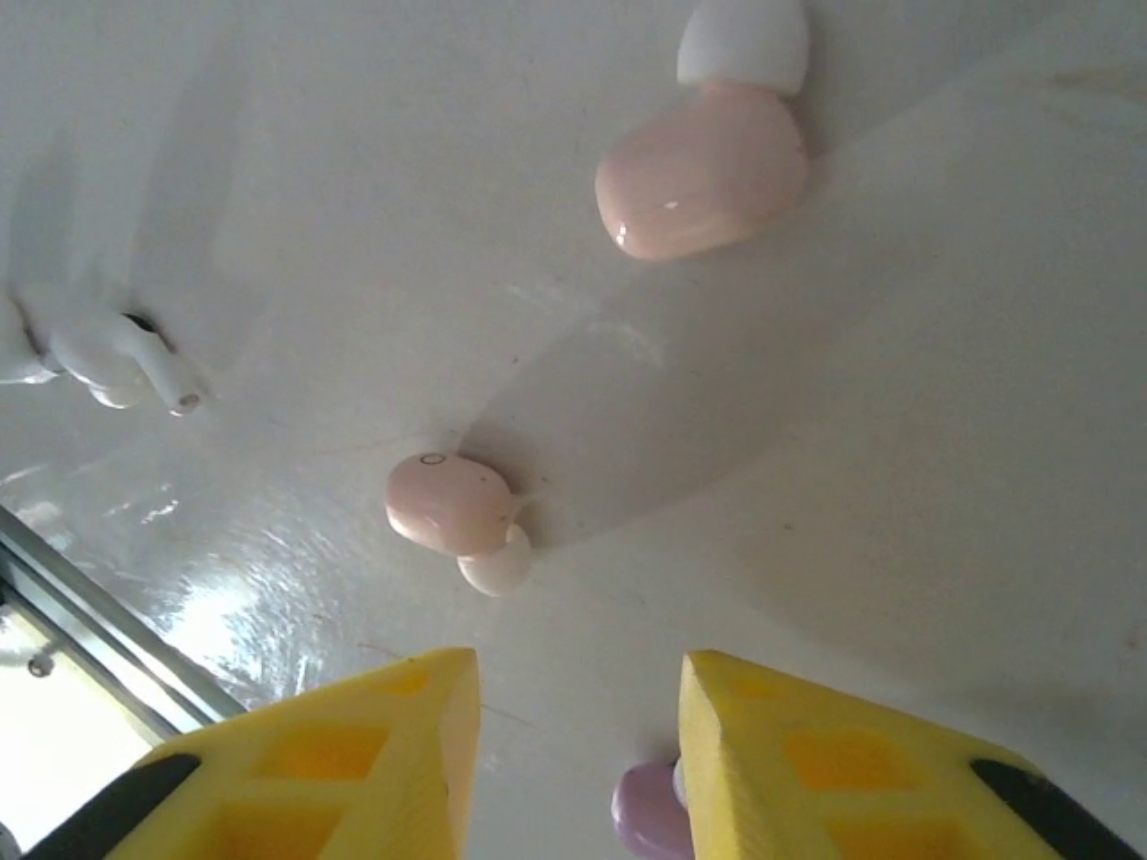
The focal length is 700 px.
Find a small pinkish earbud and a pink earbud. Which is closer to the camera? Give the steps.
Small pinkish earbud: at (452, 506), depth ≈ 10.7 cm
Pink earbud: at (690, 183), depth ≈ 6.8 cm
Comparison: 6.8 < 10.7
Closer to the camera: pink earbud
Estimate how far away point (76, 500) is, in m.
0.214
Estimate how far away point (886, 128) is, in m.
0.068
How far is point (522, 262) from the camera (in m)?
0.096
